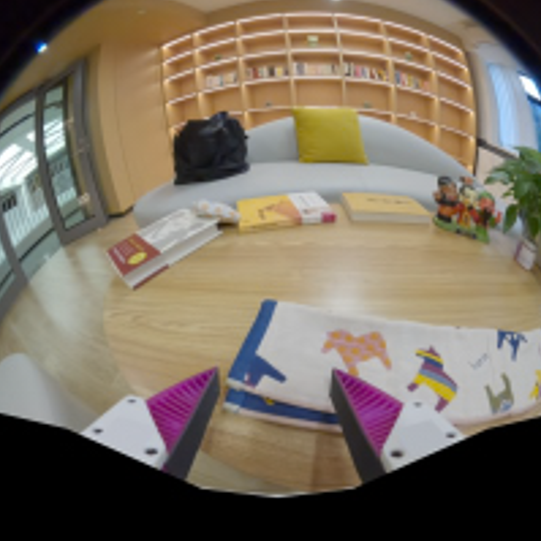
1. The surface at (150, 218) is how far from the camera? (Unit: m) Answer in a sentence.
Measured from the camera, the surface at (150, 218) is 0.930 metres away.
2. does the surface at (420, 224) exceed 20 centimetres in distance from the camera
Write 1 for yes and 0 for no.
1
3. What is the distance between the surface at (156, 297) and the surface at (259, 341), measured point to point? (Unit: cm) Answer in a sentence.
distance from the surface at (156, 297) to the surface at (259, 341) is roughly 19.0 centimetres
